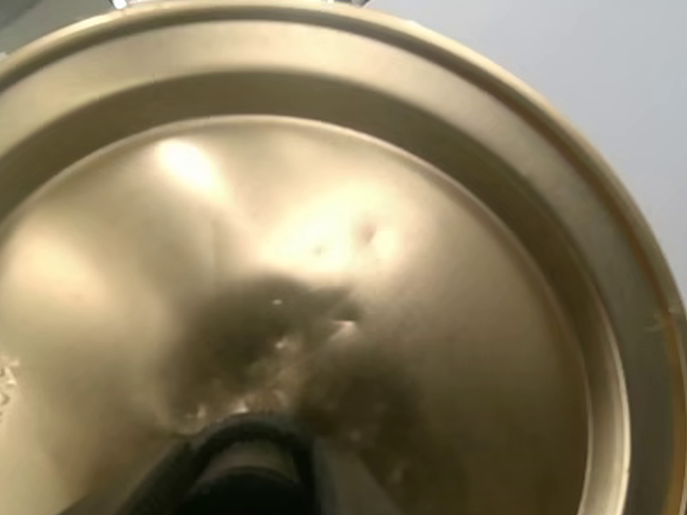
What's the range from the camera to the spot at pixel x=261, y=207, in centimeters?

15.5 cm

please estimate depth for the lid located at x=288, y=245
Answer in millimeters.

155 mm

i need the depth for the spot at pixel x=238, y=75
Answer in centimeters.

15.2 cm

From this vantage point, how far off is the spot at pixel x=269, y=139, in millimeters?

157 mm

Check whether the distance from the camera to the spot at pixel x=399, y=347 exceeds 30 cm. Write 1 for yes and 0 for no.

0

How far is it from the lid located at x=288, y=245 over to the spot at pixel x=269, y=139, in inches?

1.0 in

